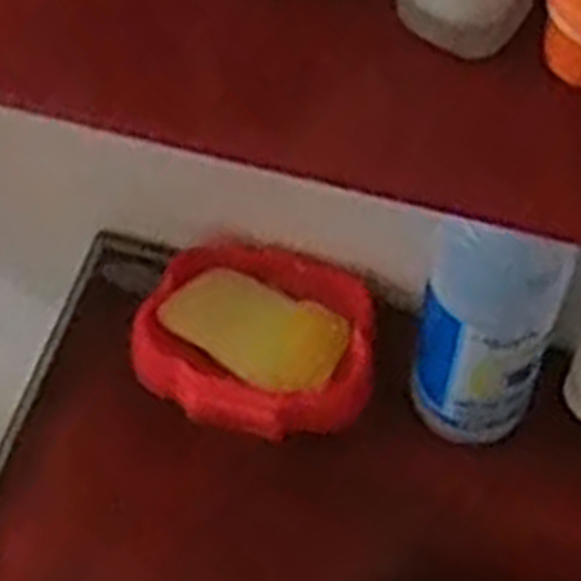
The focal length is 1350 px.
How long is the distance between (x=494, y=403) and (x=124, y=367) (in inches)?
8.15

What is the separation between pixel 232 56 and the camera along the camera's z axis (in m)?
0.546

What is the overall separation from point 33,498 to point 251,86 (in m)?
0.260

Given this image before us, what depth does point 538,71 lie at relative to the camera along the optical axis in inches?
18.66

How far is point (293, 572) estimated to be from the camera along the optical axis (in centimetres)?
69.4

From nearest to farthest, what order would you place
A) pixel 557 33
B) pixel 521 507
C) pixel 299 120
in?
pixel 557 33, pixel 299 120, pixel 521 507

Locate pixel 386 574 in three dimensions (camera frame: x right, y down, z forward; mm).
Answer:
(49, 146, 693)

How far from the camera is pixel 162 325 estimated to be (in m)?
0.696

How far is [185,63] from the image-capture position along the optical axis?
0.554 meters

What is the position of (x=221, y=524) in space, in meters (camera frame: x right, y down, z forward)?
(-0.035, 0.121, 0.702)

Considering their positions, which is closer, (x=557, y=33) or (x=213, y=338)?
(x=557, y=33)

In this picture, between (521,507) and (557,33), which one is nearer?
(557,33)

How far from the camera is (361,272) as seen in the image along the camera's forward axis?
0.696 meters

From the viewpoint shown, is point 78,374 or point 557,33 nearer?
point 557,33

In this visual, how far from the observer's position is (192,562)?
695 mm

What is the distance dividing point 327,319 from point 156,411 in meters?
0.101

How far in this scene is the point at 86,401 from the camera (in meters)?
0.720

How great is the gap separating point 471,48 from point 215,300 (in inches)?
10.37

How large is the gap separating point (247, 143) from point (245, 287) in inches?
6.06

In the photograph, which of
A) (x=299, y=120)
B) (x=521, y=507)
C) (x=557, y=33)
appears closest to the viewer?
(x=557, y=33)

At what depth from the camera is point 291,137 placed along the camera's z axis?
1.828ft

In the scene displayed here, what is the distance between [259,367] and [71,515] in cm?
12.1

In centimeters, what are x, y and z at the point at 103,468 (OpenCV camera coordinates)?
(-9.6, 9.2, 70.6)
